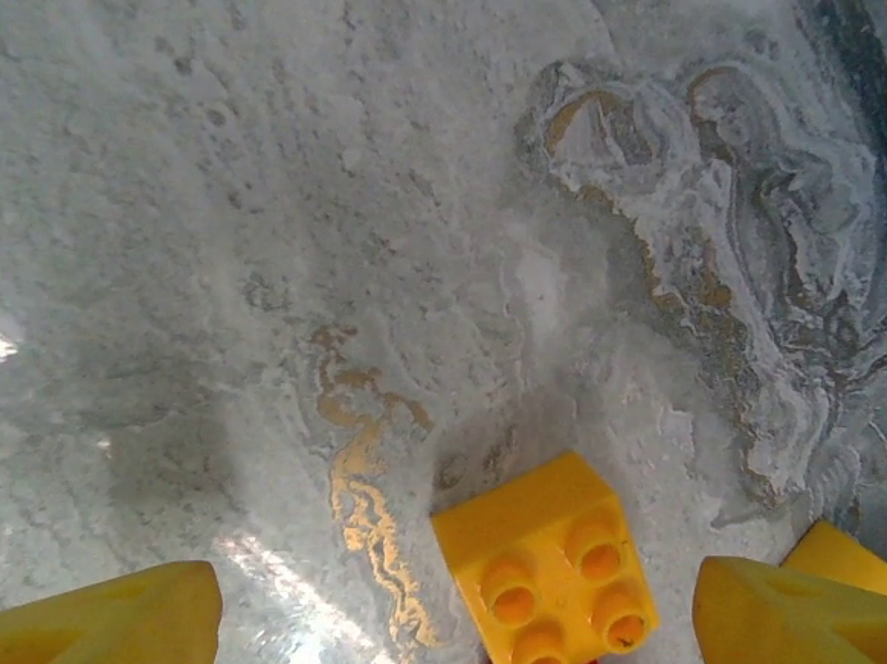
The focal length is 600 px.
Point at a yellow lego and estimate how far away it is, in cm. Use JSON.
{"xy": [544, 573], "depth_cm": 10.4}
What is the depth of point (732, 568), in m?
0.08
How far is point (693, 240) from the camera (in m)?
0.11
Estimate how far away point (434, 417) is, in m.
0.11
